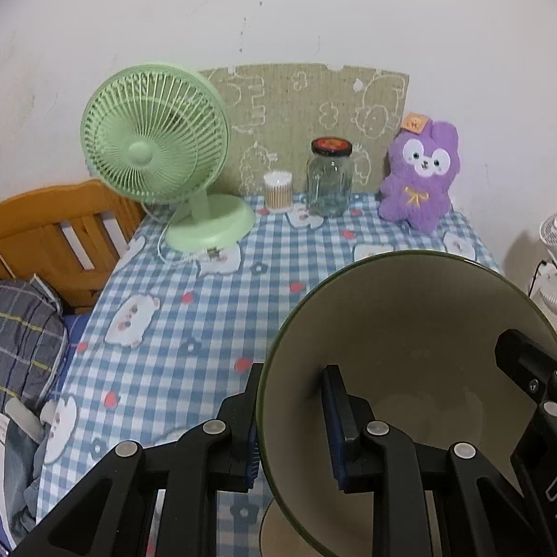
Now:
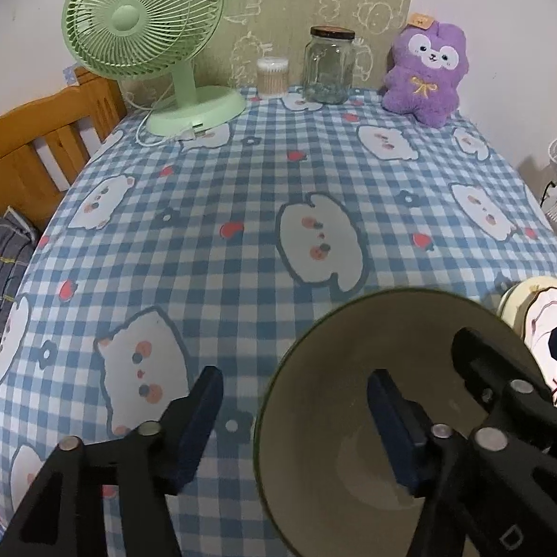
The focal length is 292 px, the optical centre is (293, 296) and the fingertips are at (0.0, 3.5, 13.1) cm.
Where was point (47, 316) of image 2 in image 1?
[94, 418]
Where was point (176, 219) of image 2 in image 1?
[199, 350]
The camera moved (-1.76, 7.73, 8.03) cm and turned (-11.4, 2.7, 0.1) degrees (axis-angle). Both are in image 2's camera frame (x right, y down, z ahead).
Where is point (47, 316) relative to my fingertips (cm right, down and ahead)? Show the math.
In image 1: (94, 418)
Lens distortion: too large to triangulate
Depth by eye ≈ 21.3 cm
Right of the camera ≈ -24.7 cm
Down from the camera ≈ 2.0 cm
From the fingertips = (right, down, depth) - fingertips = (-24.7, 2.0, 21.3) - (0.0, 3.5, 13.1) = (-24.7, -1.5, 8.2) cm
Between the fingers? no
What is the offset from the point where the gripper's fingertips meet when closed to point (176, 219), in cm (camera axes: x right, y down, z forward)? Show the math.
In image 1: (199, 350)
Lens distortion: too large to triangulate
Depth by eye ≈ 27.2 cm
Right of the camera ≈ -11.9 cm
Down from the camera ≈ -7.8 cm
From the fingertips = (right, down, depth) - fingertips = (-11.9, -7.8, 27.2) - (0.0, 3.5, 13.1) = (-11.9, -11.3, 14.1) cm
Between the fingers? no
